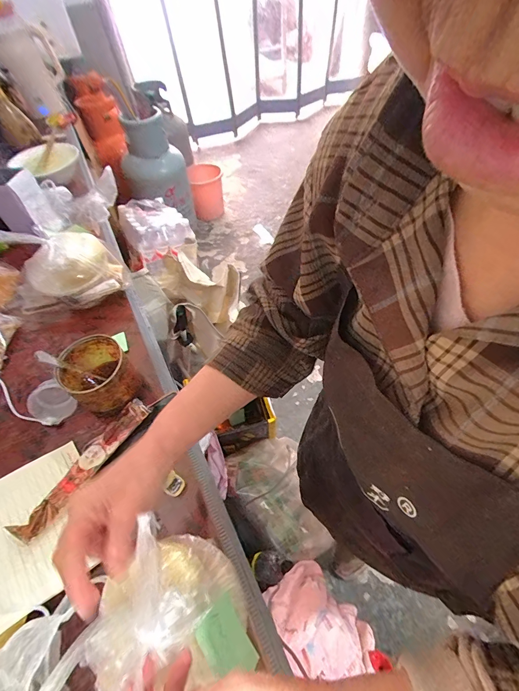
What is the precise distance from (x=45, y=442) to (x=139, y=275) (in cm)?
52.0

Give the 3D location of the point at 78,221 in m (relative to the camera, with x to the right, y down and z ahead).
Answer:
(-0.433, -0.298, 0.771)

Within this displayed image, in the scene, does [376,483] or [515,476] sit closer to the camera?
[515,476]

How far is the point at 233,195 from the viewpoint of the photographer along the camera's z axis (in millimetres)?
2088

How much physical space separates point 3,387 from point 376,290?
646 millimetres

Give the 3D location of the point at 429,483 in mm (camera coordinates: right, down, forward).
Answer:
(103, 84, 195)

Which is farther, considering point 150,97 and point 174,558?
point 150,97

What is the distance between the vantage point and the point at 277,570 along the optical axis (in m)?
0.779

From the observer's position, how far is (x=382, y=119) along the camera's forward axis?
148 millimetres

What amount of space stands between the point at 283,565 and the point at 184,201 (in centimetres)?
159.7

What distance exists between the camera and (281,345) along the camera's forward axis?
35.6 cm

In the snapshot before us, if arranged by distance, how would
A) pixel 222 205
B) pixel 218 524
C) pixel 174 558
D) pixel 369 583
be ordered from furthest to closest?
pixel 222 205, pixel 369 583, pixel 218 524, pixel 174 558

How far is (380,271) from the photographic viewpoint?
0.178 m

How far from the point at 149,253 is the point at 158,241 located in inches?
2.12

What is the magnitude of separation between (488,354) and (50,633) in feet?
1.541

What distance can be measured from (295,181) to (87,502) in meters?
2.073

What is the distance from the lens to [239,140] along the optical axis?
8.035 ft

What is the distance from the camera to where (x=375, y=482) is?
246 mm

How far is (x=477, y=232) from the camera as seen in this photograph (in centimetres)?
14.5

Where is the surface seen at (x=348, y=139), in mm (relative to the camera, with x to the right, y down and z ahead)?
(57, -131, 205)

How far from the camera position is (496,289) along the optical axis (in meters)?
0.145

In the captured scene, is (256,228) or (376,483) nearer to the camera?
(376,483)

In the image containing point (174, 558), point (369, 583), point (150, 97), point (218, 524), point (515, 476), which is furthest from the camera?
point (150, 97)
